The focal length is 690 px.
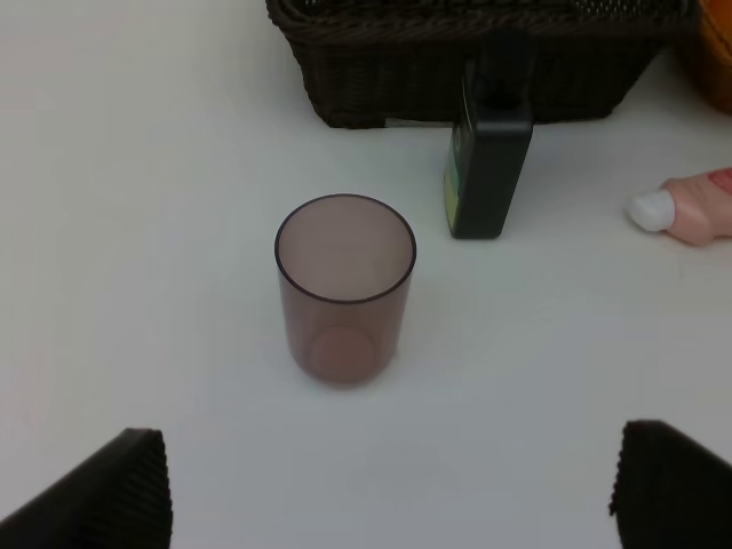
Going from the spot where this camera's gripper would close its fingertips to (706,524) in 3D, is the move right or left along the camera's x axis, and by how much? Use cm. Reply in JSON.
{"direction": "right", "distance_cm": 4.1}

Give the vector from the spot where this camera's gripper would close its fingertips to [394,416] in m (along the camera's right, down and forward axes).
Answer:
(0.010, 0.053, 0.294)

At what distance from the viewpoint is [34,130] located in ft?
1.868

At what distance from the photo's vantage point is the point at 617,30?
49.8cm

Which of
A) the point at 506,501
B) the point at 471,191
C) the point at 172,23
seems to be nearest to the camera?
the point at 506,501

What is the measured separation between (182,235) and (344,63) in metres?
0.175

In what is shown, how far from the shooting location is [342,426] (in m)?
0.412

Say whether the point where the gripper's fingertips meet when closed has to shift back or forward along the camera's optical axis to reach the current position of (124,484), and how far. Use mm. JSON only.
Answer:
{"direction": "back", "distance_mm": 21}

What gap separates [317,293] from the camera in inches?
15.53

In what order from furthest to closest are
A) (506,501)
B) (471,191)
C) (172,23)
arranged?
(172,23) > (471,191) > (506,501)

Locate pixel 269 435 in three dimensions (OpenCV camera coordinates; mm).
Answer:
(-60, 91, 406)

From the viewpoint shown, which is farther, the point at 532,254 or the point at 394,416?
the point at 532,254

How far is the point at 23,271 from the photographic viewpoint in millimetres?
477

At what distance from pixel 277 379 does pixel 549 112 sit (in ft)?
1.081

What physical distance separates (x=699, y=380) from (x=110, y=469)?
1.374 ft

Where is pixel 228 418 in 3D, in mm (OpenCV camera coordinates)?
(-85, 83, 413)

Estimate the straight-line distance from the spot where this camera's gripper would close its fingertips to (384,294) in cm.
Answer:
22.9

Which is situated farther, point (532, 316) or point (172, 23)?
point (172, 23)

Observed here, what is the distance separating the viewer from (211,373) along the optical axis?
1.417 feet

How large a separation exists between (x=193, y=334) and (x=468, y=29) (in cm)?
28.1

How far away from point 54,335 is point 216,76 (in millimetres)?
291

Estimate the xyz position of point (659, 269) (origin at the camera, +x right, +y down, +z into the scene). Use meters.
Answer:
(0.205, -0.007, 0.500)

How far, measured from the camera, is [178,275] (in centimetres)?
48.1

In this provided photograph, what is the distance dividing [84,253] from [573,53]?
0.386 metres

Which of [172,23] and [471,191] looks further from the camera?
[172,23]

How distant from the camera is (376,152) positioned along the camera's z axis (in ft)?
1.878

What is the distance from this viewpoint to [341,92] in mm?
550
